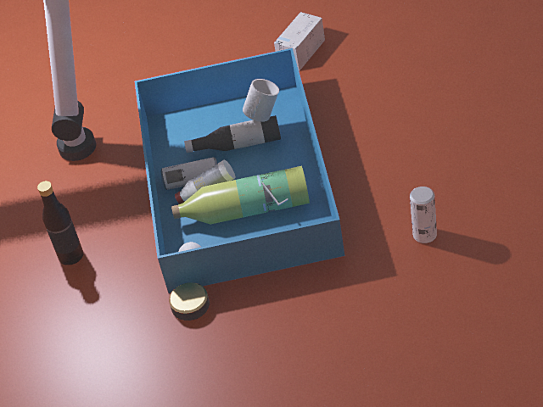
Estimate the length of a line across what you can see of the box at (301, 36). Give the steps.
True size: about 9.6 cm
Edge pixels: (288, 25), (316, 49)
Size in the image = sqrt((316 - 288)^2 + (49 - 25)^2) = 37 px
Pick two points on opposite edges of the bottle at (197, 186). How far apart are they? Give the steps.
True size: about 15.1 cm
Edge pixels: (176, 200), (231, 167)
Size in the image = sqrt((231 - 176)^2 + (200 - 167)^2) = 64 px
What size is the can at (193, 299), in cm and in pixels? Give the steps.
True size: about 8.4 cm
Edge pixels: (170, 307), (207, 295)
Size in the image = sqrt((207 - 170)^2 + (307 - 295)^2) = 39 px
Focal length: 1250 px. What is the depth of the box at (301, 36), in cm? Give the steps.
Distance from the camera = focal length * true size / size in the image = 1250 * 9.6 / 37 = 324.3 cm
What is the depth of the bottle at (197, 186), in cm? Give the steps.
Distance from the camera = focal length * true size / size in the image = 1250 * 15.1 / 64 = 294.9 cm
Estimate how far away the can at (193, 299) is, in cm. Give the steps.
Distance from the camera = focal length * true size / size in the image = 1250 * 8.4 / 39 = 269.2 cm
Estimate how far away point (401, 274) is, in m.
2.720
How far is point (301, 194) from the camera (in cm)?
284.2
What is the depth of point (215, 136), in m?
3.021
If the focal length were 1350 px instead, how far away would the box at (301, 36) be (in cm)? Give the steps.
Distance from the camera = focal length * true size / size in the image = 1350 * 9.6 / 37 = 350.3 cm
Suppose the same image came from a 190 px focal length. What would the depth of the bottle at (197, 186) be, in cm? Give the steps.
Distance from the camera = focal length * true size / size in the image = 190 * 15.1 / 64 = 44.8 cm
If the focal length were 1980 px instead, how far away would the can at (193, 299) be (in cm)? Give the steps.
Distance from the camera = focal length * true size / size in the image = 1980 * 8.4 / 39 = 426.5 cm
